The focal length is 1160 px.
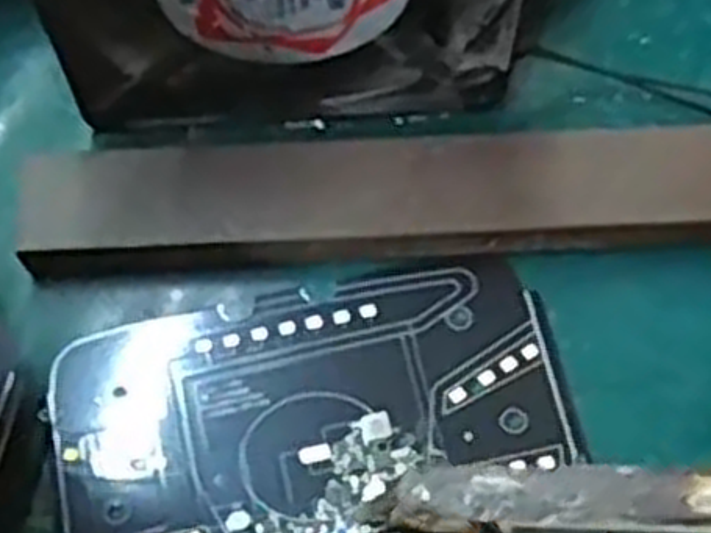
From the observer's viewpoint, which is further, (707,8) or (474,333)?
(707,8)

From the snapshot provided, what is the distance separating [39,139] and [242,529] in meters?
0.13

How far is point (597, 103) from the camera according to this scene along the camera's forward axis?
34.2cm

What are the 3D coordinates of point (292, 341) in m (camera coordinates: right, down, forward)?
(-0.017, 0.020, 0.310)

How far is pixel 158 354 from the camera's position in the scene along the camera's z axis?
310 millimetres

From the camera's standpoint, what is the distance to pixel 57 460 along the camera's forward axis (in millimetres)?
299

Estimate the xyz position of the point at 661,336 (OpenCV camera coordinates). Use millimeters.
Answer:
(82, 19, 311)

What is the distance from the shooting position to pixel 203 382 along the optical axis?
1.006 ft

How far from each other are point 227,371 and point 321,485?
0.04m

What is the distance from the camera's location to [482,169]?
1.047 ft

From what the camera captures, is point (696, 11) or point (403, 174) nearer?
point (403, 174)

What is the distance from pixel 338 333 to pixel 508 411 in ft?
0.16

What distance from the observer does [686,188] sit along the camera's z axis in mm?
318

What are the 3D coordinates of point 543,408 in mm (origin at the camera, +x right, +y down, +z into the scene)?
(49, 37, 302)

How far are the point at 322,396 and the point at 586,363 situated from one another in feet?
0.23

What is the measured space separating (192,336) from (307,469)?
48 millimetres

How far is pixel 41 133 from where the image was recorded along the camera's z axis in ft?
1.10

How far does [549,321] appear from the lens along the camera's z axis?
31.3 centimetres

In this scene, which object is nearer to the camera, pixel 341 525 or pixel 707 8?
pixel 341 525

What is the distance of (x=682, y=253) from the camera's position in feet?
1.04
